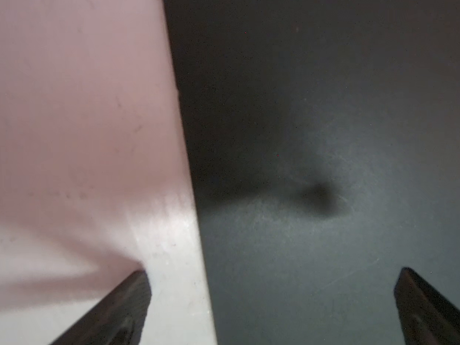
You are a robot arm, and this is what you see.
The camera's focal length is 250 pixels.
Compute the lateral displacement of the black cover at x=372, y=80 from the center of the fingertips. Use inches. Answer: 1.6 inches right
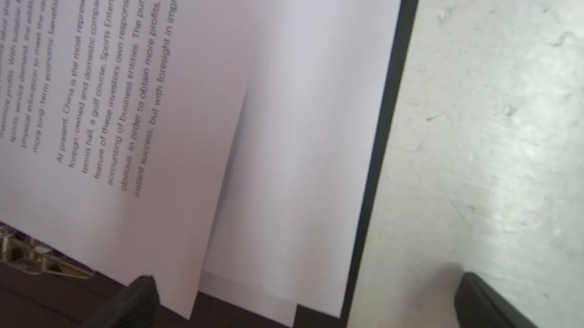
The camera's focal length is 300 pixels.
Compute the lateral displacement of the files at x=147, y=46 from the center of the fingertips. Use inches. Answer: 2.1 inches left
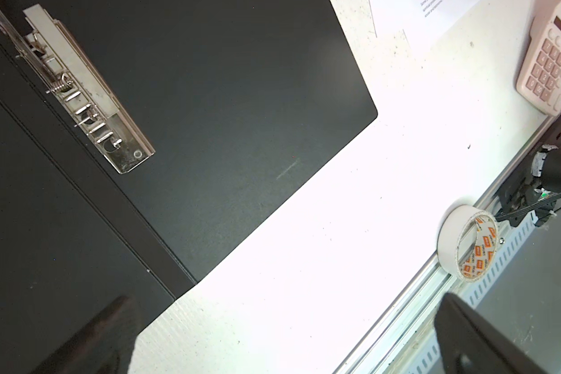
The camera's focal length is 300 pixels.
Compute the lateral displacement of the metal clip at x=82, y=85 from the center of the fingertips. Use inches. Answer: 4.7 inches left
